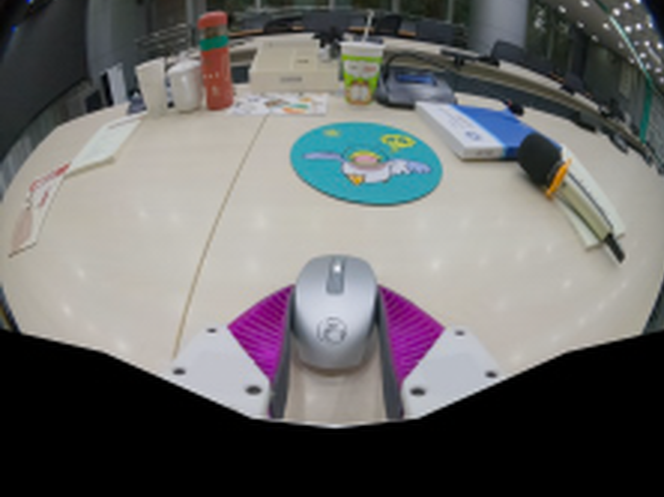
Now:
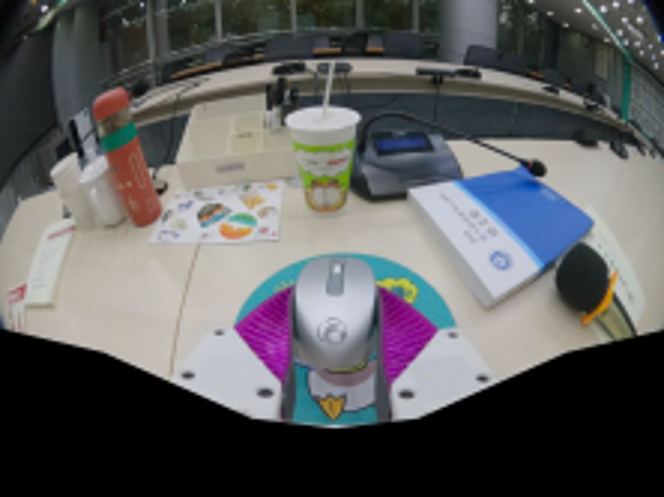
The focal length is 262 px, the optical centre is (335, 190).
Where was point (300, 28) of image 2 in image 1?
[337, 6]
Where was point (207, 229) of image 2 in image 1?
[273, 109]
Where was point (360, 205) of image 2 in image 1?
[381, 108]
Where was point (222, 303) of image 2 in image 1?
[285, 137]
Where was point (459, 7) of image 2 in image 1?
[490, 4]
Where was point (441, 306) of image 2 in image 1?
[429, 153]
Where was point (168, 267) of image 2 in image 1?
[242, 124]
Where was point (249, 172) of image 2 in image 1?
[305, 83]
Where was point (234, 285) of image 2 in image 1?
[294, 130]
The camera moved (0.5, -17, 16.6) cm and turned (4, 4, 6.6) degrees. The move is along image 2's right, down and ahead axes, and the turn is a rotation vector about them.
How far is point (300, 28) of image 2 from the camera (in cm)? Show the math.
Match in image 1: (337, 6)
Lens distortion: too large to triangulate
Estimated depth ~ 420.5 cm
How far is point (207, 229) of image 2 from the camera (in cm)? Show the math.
Match in image 1: (273, 109)
Lens distortion: too large to triangulate
Estimated depth ~ 34.8 cm
